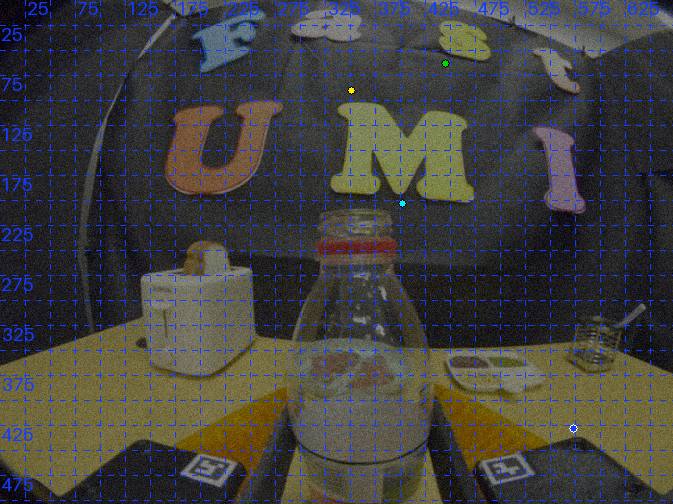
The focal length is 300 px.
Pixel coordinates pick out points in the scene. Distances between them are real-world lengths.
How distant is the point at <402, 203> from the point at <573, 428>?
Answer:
About 22.7 in
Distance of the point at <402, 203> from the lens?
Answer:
About 25.4 in
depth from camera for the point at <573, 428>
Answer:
About 7.7 in
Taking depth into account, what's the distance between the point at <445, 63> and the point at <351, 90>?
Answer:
About 12.3 in
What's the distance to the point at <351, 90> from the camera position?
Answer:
About 26.4 in
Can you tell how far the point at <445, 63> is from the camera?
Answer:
About 26.4 in
